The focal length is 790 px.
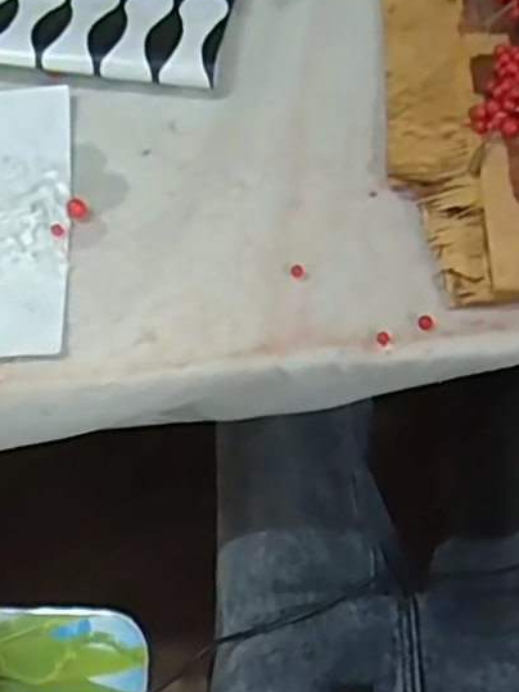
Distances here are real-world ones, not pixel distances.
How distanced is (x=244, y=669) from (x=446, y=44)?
39.1 cm

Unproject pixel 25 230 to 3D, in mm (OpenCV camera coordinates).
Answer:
(-112, -55, 397)

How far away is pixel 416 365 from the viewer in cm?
36.6

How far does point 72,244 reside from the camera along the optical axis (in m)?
0.40

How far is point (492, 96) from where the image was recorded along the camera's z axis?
38.2 centimetres

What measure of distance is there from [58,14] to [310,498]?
340 mm

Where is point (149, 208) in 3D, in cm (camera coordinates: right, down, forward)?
(-5.3, -6.6, 40.0)

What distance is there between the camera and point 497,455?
0.67 meters

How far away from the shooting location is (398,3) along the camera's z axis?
433mm

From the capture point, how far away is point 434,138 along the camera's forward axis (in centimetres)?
39.8

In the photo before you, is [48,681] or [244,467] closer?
[48,681]

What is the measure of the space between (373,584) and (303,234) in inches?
10.58

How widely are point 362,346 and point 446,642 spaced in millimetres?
232

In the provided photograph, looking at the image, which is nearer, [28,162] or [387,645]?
[28,162]

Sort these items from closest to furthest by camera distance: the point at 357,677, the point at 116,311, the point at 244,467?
the point at 116,311, the point at 357,677, the point at 244,467

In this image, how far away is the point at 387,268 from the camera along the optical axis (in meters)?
0.38

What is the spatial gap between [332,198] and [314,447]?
26.2cm

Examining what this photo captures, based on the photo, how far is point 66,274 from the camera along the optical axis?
1.275 feet

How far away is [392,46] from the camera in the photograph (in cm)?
42.3

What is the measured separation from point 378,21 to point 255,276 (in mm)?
163

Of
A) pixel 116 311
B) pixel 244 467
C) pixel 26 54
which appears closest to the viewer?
pixel 116 311

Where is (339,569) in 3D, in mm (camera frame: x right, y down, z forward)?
(55, 152, 524)

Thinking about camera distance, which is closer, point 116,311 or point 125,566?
point 116,311
